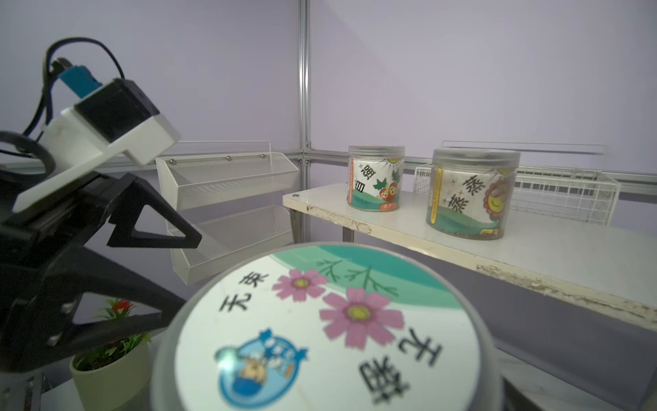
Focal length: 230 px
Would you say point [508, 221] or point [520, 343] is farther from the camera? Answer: point [520, 343]
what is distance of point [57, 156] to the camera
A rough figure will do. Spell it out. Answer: thirteen centimetres
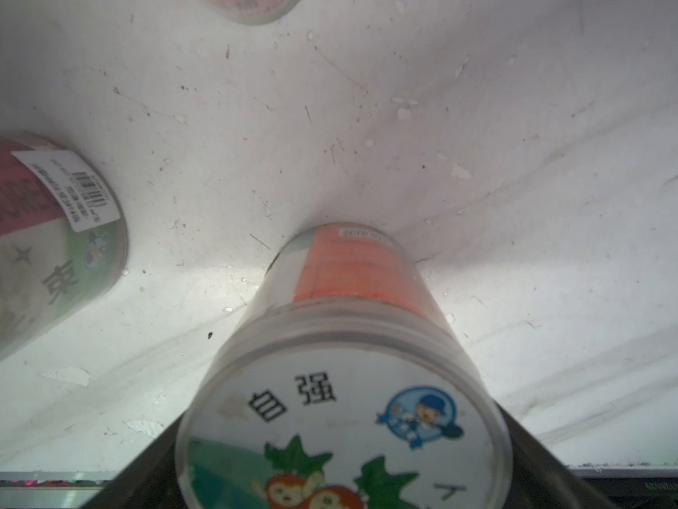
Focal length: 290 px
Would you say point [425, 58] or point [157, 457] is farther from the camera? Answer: point [425, 58]
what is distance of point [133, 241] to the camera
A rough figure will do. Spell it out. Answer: fourteen centimetres
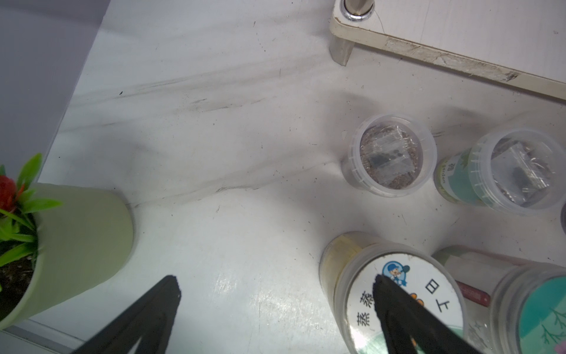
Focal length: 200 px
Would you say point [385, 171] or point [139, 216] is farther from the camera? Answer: point [139, 216]
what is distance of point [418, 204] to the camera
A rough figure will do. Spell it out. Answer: twenty-two centimetres
